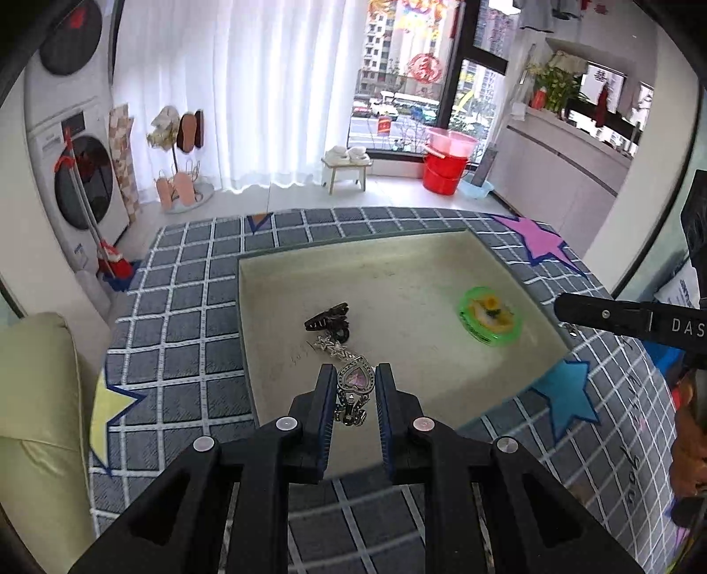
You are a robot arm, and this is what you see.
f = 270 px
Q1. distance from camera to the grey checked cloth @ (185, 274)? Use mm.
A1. 269 mm

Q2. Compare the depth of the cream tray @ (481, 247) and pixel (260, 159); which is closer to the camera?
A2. the cream tray @ (481, 247)

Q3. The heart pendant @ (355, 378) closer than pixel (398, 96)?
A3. yep

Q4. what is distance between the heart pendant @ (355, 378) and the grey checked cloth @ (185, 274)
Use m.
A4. 0.25 m

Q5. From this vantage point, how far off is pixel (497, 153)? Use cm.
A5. 175 cm

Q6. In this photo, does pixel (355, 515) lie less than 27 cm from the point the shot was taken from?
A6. yep

